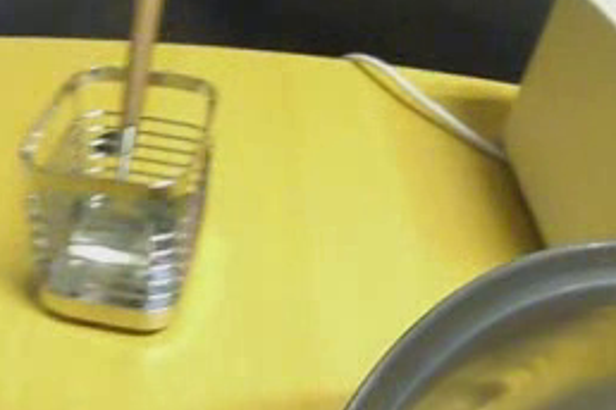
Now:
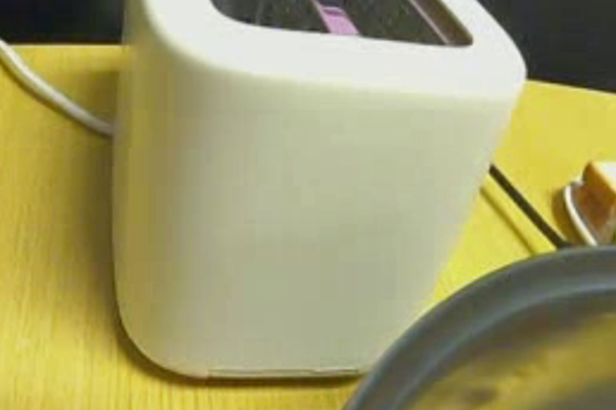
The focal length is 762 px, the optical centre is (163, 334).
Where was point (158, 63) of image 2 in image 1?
out of view
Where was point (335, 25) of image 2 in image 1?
out of view
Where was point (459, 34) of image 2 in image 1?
out of view
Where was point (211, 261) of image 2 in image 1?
out of view
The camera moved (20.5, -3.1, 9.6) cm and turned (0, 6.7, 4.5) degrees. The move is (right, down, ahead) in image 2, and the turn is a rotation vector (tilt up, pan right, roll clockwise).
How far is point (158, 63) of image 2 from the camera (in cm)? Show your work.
Match in image 1: out of view, so can't triangulate
Depth by eye ≈ 21.2 cm
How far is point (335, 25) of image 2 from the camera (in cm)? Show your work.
Match in image 1: out of view, so can't triangulate
Depth by eye ≈ 22.5 cm
